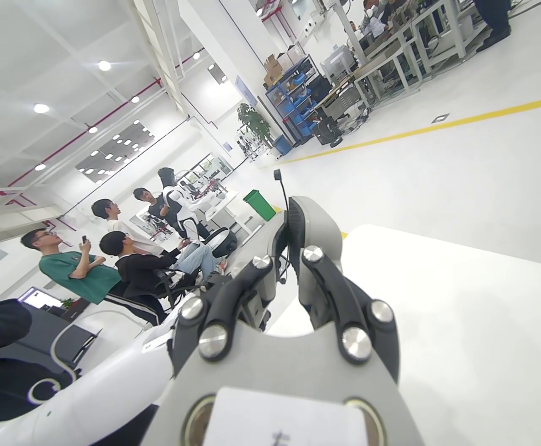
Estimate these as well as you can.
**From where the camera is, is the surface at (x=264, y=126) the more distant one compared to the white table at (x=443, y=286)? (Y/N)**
Y

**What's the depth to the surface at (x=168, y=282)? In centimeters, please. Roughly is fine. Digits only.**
202

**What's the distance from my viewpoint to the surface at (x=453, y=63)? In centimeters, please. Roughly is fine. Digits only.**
265

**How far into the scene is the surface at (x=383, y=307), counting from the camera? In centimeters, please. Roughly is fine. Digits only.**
7

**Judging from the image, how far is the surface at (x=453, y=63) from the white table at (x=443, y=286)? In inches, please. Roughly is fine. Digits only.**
150

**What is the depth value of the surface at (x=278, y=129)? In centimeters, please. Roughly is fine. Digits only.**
518

